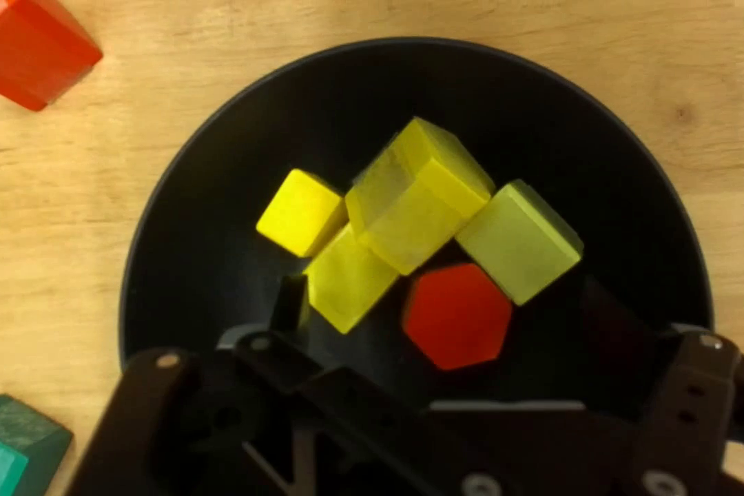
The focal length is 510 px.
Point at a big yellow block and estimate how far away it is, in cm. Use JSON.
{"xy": [517, 238], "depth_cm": 16.5}
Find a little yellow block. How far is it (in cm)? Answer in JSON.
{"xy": [303, 219], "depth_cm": 18.6}
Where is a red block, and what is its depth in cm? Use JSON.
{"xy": [18, 45], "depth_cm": 19.4}
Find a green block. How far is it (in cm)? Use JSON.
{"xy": [3, 445], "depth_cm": 19.7}
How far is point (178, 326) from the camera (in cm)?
17.2
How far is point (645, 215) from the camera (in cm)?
16.0
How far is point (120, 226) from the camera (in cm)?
22.1
